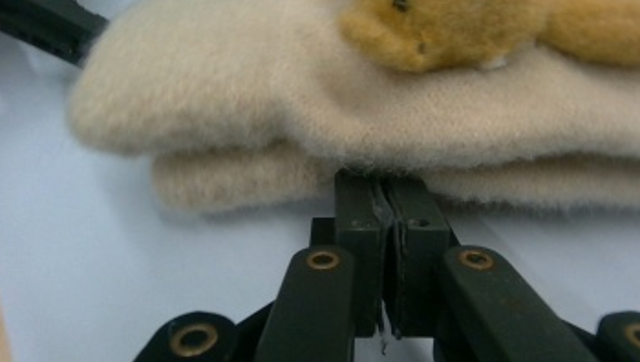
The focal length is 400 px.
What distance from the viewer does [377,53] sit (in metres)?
0.09

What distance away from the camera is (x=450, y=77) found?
0.305ft

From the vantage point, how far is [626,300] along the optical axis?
0.327ft

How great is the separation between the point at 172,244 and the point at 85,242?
1.13 inches

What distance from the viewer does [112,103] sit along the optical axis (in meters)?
0.10

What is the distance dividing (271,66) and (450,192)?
53 mm

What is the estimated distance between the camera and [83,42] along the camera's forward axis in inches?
5.37

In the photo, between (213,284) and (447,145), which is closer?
(447,145)

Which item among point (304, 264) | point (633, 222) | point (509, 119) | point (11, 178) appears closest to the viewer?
point (304, 264)

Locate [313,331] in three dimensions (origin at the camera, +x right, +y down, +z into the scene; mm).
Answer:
(-1, 20, 52)

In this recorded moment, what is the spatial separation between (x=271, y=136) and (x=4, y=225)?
101 mm

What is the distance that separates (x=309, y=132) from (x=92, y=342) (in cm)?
8.4

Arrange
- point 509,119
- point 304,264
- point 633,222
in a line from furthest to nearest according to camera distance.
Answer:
point 633,222, point 509,119, point 304,264

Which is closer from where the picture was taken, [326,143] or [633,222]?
[326,143]

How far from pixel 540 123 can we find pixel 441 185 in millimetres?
26

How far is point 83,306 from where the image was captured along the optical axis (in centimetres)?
11.6

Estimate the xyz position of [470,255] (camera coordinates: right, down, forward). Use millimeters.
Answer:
(26, 13, 67)

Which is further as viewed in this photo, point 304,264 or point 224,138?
point 224,138

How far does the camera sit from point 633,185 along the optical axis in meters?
0.10

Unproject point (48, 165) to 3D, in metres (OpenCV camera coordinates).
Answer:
(-0.095, -0.006, 0.143)

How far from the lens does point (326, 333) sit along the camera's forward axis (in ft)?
0.17

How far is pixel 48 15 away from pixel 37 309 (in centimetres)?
9.1

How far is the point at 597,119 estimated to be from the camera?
85mm
